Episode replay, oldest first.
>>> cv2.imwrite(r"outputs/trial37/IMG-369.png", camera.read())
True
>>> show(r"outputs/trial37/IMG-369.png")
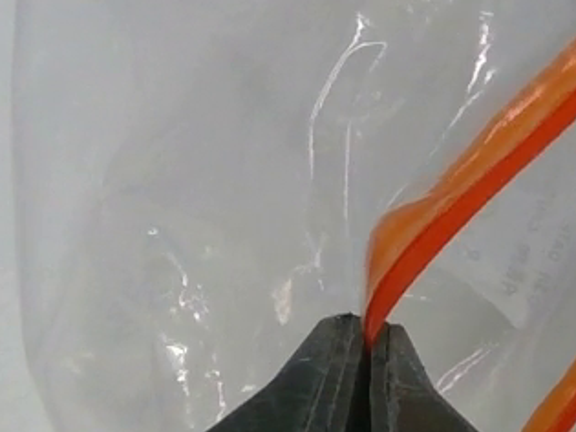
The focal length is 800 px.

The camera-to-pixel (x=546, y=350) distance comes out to 34.3 centimeters.
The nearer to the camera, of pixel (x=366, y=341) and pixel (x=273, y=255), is pixel (x=366, y=341).
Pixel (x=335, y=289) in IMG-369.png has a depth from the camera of 35.7 centimeters.
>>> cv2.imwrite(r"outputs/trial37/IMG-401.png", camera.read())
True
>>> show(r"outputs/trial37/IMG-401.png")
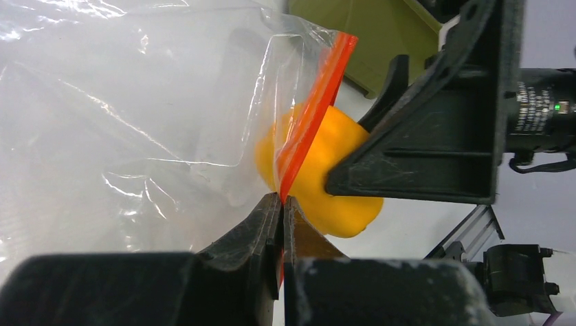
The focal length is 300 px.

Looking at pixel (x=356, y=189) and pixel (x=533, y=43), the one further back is pixel (x=533, y=43).
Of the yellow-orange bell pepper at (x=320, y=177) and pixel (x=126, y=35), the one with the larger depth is pixel (x=126, y=35).
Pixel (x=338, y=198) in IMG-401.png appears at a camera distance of 17.4 centimeters.
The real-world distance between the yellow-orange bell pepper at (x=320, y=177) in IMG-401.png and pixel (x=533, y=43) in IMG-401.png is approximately 66.5 centimeters.
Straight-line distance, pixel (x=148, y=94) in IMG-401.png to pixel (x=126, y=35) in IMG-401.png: 6.3 centimeters.
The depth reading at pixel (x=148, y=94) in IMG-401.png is 29.2 centimeters.
